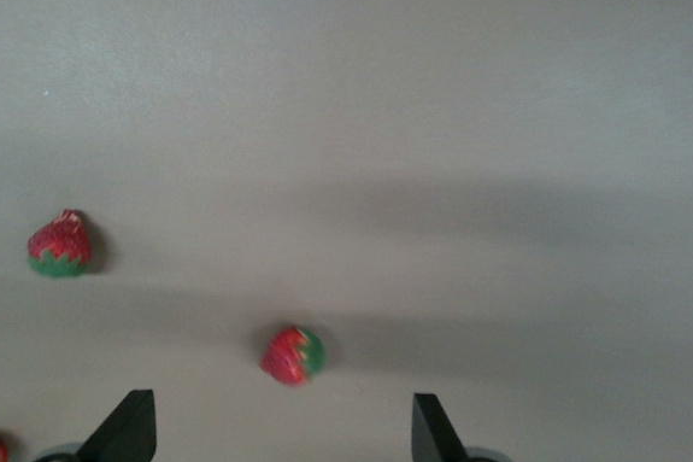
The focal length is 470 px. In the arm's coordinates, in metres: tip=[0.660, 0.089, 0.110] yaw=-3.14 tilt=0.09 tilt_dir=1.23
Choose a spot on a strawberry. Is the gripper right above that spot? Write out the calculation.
Strawberry: pixel (293, 355)
Spot straight below the gripper: (304, 297)
Error right in the image ≈ -0.005 m
Error up in the image ≈ -0.027 m
Image right, in the arm's axes = (cos(yaw), sin(yaw)) = (cos(-3.14), sin(-3.14)) = (-1.000, -0.002)
Image up, in the arm's axes = (-sin(yaw), cos(yaw)) = (0.002, -1.000)
Move = error right × image right + error up × image up = -0.005 × (-1.000, -0.002) + (-0.027) × (0.002, -1.000) = (0.005, 0.027) m
Target = tip + move = (0.660, 0.089) + (0.005, 0.027) = (0.665, 0.116) m
Distance to move = √(0.005² + 0.027²) = 0.027 m
Lined up (within 0.02 m)? 0.027 ≥ 0.02, so no
